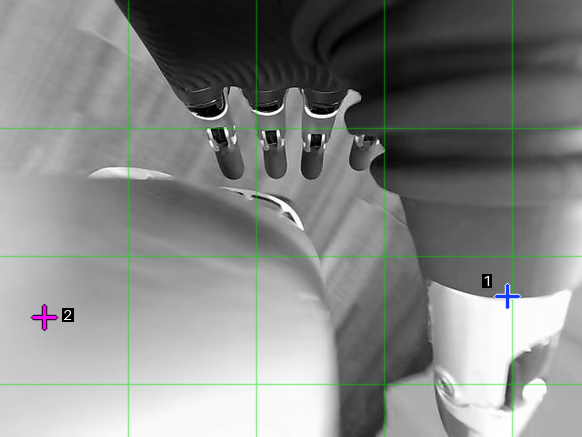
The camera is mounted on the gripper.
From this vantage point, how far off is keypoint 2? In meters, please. 0.116 m.
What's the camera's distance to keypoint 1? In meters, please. 0.055 m.
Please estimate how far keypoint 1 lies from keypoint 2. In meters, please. 0.162 m.
